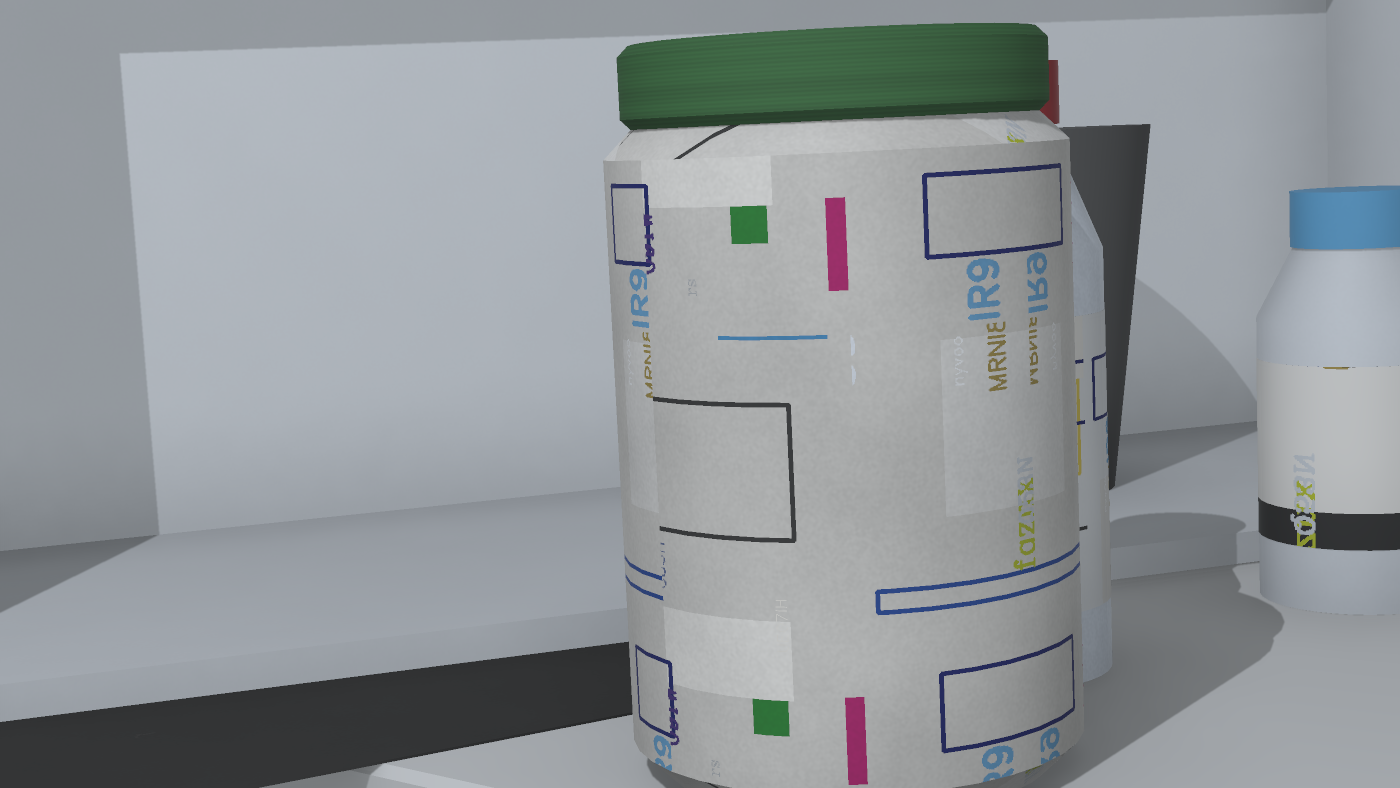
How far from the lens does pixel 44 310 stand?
583 millimetres

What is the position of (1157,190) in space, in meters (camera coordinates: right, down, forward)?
(0.153, -0.068, 0.691)

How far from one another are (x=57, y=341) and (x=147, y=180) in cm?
5.2

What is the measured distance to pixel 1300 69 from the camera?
70.4 cm

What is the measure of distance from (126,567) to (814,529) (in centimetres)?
27.6

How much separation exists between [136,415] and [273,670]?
165 millimetres

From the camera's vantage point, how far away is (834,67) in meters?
0.333

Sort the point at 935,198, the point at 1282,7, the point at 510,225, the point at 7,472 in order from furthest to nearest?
the point at 1282,7, the point at 510,225, the point at 7,472, the point at 935,198

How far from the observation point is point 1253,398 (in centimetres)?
71.2

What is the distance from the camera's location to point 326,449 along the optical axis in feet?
2.009

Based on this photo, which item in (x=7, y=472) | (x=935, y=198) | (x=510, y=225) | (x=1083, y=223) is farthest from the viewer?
(x=510, y=225)

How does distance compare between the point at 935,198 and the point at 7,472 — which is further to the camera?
the point at 7,472

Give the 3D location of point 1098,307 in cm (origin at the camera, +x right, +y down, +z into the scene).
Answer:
(8.2, -1.8, 42.5)

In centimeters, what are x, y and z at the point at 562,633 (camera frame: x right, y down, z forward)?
(-3.2, 5.5, 47.5)

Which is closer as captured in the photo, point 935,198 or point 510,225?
point 935,198

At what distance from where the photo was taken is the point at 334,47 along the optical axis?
1.970 ft

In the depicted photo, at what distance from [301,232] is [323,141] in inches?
1.07

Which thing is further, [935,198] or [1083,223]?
[1083,223]

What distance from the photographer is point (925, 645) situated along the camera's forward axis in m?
0.343

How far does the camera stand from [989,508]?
13.59 inches

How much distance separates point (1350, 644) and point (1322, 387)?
0.060 m

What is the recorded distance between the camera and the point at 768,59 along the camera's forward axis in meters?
0.335

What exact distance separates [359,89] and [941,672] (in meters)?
0.325
